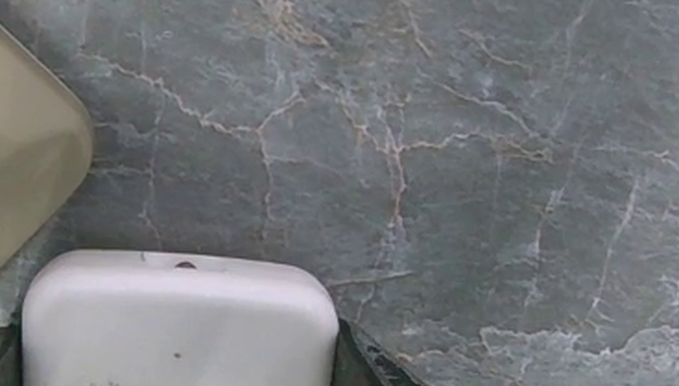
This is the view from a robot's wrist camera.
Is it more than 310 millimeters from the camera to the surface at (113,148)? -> No
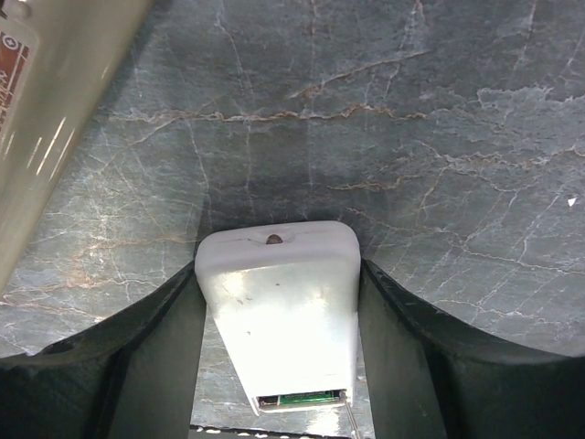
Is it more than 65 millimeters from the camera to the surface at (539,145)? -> Yes
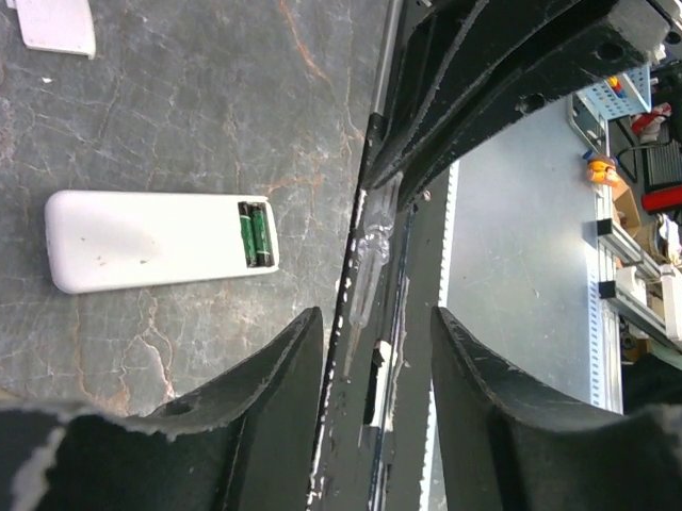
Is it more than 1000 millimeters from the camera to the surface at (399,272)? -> No
